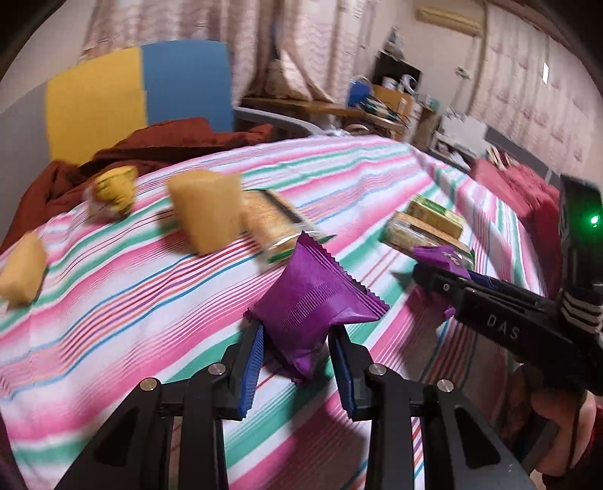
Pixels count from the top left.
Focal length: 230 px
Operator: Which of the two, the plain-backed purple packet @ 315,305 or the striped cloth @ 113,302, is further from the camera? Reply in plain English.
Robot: Probably the striped cloth.
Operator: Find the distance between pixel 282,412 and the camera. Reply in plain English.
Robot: Around 9.7 cm.
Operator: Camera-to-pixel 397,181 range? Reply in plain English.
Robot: Pixel 397,181 sits about 34.3 cm away.
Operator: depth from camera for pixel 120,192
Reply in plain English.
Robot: 17.2 cm.
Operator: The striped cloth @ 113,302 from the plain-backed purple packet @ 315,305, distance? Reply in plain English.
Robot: About 14.1 cm.
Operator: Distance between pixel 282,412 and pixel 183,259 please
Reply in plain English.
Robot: Estimated: 12.9 cm.
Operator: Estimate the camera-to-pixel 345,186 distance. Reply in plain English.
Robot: Maybe 29.5 cm.
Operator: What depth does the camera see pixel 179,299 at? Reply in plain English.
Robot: 13.7 cm.
